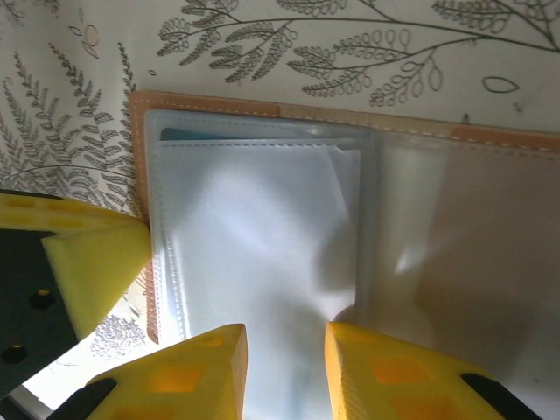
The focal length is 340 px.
real distance the spot at pixel <253, 279> to the spot at pixel <73, 335>: 57 millimeters
real distance the spot at pixel <371, 53> to the spot at pixel <300, 272>: 62 millimeters
real distance the spot at pixel <236, 222> to the spot at pixel <244, 54>: 50 millimeters
the spot at pixel <73, 335> distance from lens: 103 millimeters
